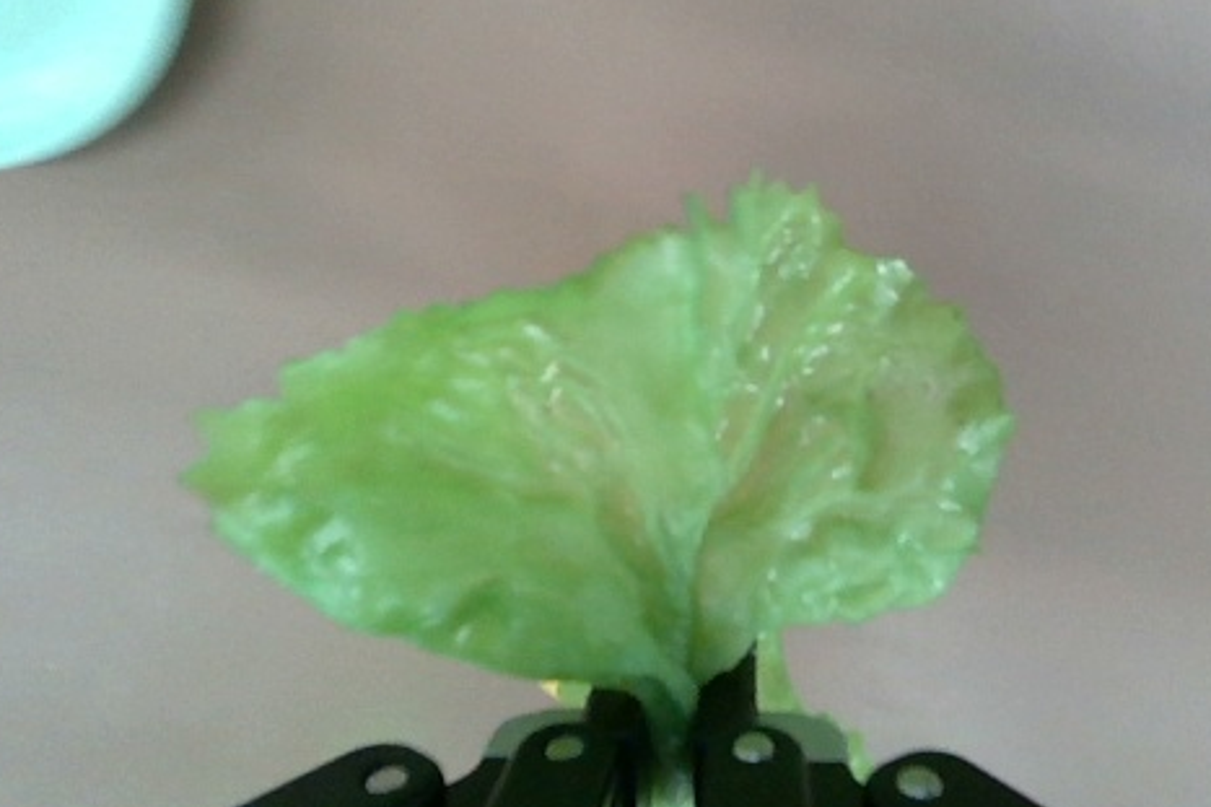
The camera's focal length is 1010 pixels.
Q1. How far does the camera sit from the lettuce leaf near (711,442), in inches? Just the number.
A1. 5.4

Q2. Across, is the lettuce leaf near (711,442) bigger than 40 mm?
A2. yes

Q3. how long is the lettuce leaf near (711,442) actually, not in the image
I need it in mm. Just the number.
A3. 96

